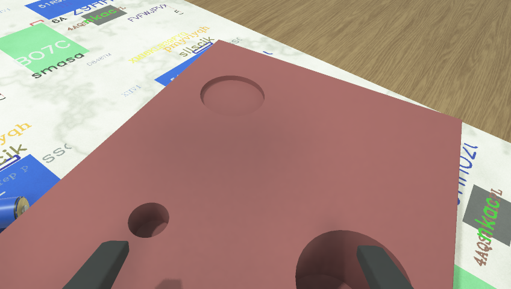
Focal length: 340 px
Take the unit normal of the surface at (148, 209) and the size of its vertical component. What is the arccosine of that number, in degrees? 90
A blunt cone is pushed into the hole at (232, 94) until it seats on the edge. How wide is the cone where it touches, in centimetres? 3.4
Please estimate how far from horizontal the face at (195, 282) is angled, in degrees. 0
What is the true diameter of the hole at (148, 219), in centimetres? 1.5
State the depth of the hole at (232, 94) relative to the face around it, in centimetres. 0.3
